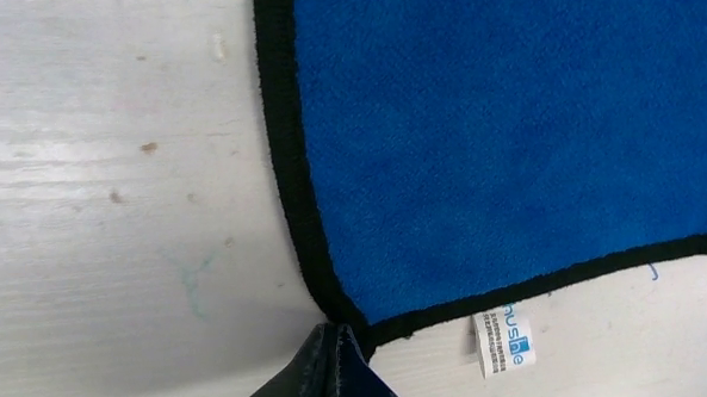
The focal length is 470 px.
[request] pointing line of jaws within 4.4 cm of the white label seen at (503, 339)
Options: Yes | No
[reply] No
